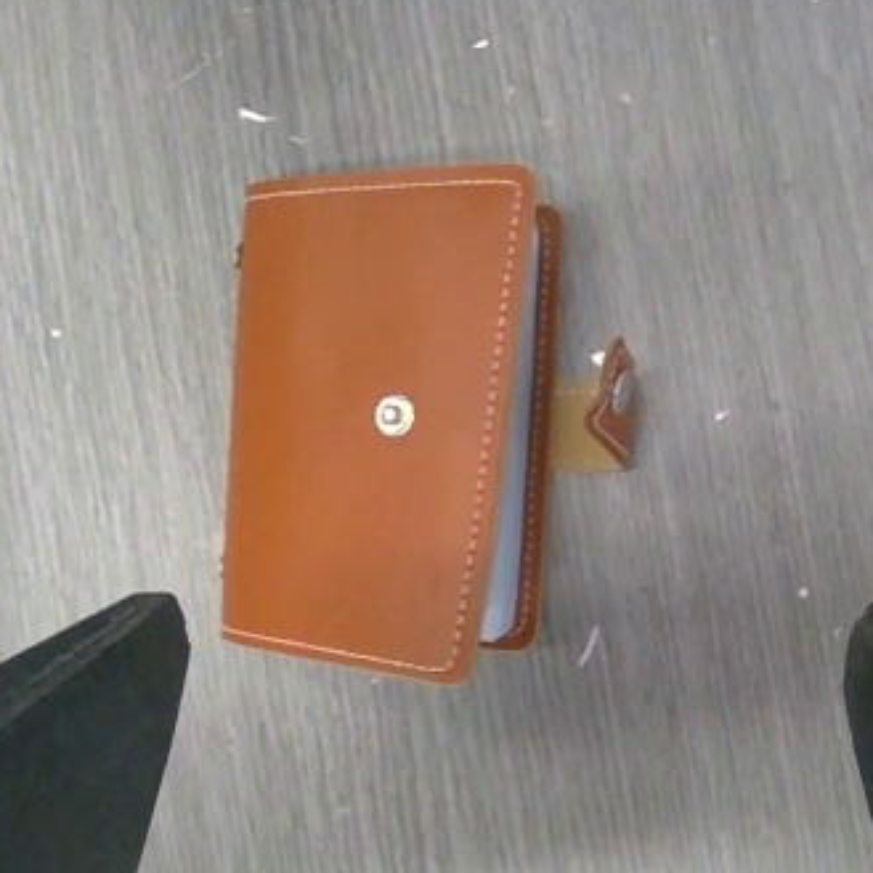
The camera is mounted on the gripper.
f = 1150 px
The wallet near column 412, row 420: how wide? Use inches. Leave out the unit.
3.6
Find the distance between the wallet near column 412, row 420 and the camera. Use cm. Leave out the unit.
23.1
